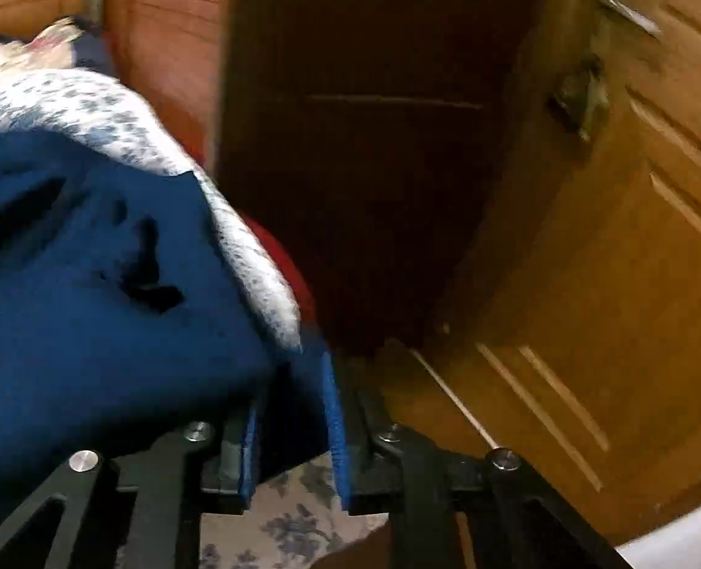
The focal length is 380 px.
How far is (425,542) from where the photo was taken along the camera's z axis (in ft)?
0.17

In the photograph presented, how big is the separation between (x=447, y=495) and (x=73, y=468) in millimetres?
69

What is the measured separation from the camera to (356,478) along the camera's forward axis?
0.07 m

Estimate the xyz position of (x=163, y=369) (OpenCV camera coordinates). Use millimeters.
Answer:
(-42, 20, 80)

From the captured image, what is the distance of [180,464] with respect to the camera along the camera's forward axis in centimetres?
6.1

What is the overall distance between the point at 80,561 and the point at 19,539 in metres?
0.01

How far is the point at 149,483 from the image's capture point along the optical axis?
0.06 meters

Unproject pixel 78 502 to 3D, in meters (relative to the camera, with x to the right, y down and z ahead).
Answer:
(-0.045, 0.039, 0.047)

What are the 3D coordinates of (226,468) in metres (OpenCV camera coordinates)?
(-0.022, 0.035, 0.065)

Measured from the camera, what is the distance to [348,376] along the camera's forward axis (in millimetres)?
96

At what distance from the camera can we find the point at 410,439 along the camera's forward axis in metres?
0.07

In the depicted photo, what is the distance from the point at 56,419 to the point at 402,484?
0.07m

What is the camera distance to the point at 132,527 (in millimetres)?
47

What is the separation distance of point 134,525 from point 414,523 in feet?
0.15

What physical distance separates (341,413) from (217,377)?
2.9 centimetres

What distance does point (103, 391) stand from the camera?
72 millimetres

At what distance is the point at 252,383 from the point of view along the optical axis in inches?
3.37

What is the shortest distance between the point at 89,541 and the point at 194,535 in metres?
0.02
